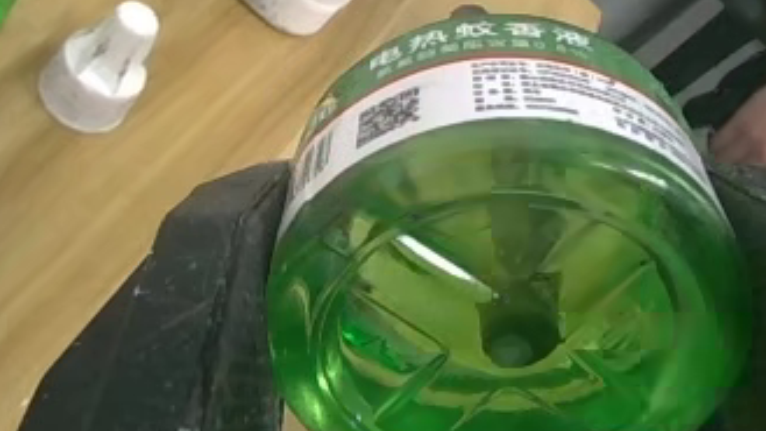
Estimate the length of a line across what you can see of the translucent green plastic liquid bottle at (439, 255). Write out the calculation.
Real span ≈ 4.1 cm
Edge pixels: (271, 255), (739, 255)
Span in the image = 739 − 271 = 468 px
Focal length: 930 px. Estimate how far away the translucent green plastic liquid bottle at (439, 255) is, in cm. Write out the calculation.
Depth = focal length × real span ÷ span in the image = 930 × 4.1 ÷ 468 = 8.1 cm
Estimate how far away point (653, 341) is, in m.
0.08
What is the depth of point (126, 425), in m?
0.06
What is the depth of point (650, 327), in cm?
8.2
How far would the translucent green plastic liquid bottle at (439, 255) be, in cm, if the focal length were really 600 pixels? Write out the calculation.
Depth = focal length × real span ÷ span in the image = 600 × 4.1 ÷ 468 = 5.3 cm
